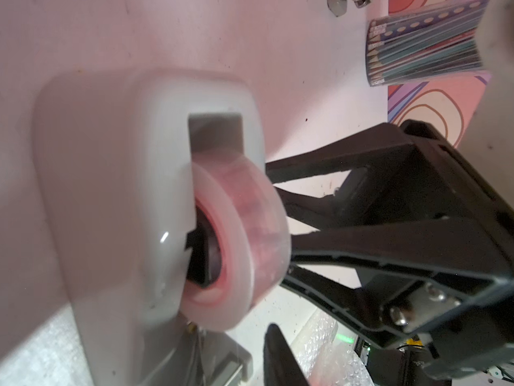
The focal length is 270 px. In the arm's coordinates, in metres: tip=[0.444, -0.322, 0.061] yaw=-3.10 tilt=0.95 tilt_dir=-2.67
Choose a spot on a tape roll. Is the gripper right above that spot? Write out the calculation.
Tape roll: pixel (237, 198)
Going straight down, the gripper lands at: (151, 297)
Offset right in the image ≈ -0.014 m, ignoring height (the point only appears right of the landing spot because of the viewpoint)
Offset up in the image ≈ 0.051 m
Image right, in the arm's axes = (cos(yaw), sin(yaw)) = (cos(-3.10), sin(-3.10)) = (-0.999, -0.042)
Image up, in the arm's axes = (-sin(yaw), cos(yaw)) = (0.042, -0.999)
Move = offset right × image right + offset up × image up = -0.014 × (-0.999, -0.042) + 0.051 × (0.042, -0.999) = (0.016, -0.050) m
New position = tip + move = (0.444, -0.322) + (0.016, -0.050) = (0.460, -0.372) m
Length of the move = √(0.016² + (-0.050)²) = 0.052 m
Lined up (within 0.02 m)? 0.052 ≥ 0.02, so no
